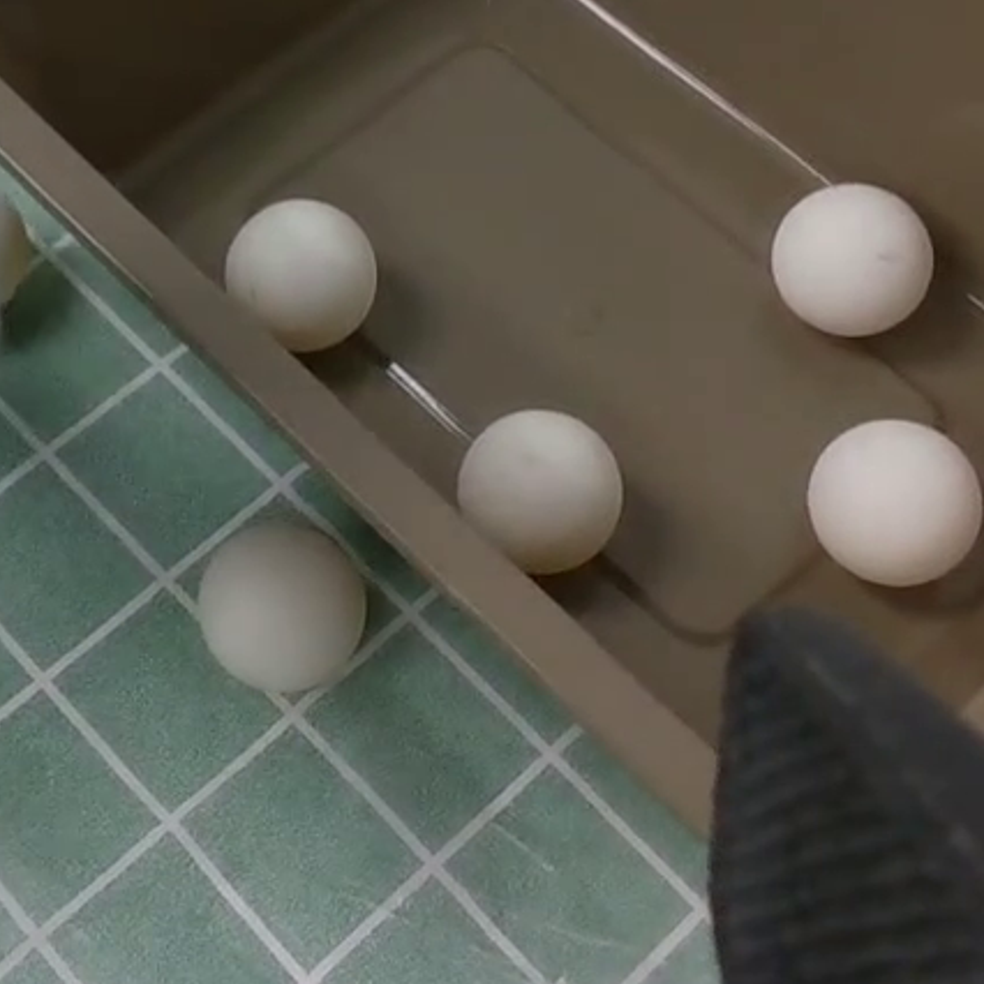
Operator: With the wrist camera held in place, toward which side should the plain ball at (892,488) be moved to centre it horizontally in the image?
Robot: Left
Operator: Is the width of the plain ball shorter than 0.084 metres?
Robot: Yes
